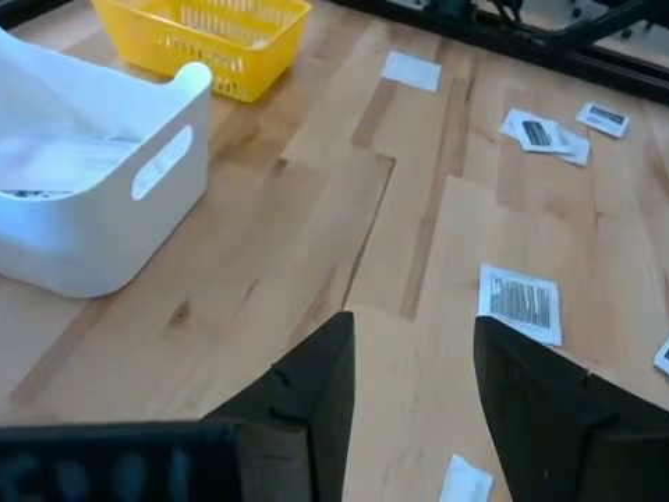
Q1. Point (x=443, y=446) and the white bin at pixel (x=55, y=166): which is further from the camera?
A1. The white bin at pixel (x=55, y=166)

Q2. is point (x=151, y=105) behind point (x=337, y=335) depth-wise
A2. Yep

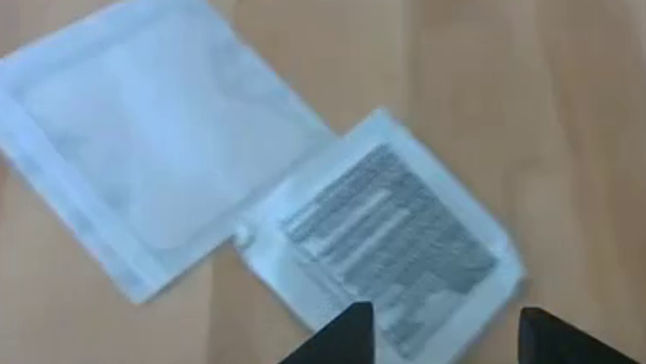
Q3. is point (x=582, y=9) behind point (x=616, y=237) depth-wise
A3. Yep

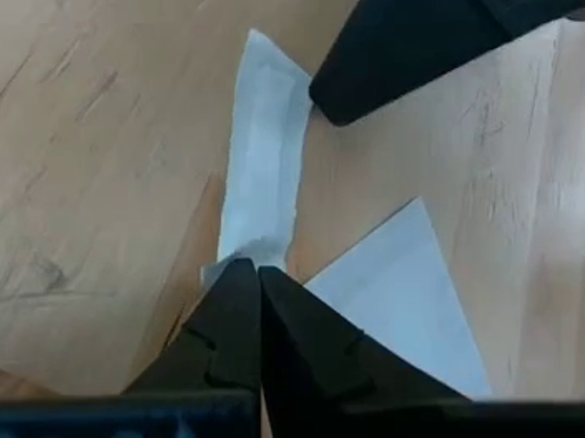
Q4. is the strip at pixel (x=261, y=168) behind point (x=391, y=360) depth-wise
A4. Yep

